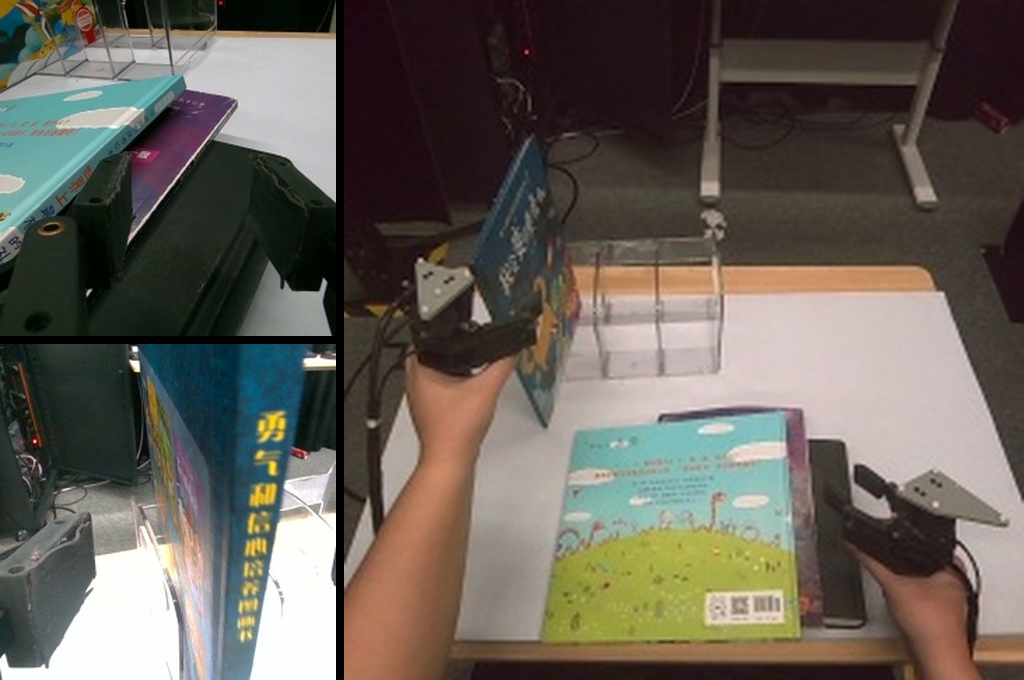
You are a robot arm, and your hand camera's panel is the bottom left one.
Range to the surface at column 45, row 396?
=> It's about 1.664m away.
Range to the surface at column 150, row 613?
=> It's about 0.400m away.
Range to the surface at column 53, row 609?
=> It's about 0.076m away.
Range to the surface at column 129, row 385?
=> It's about 1.445m away.
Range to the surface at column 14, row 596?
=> It's about 0.067m away.
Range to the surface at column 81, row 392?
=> It's about 1.559m away.
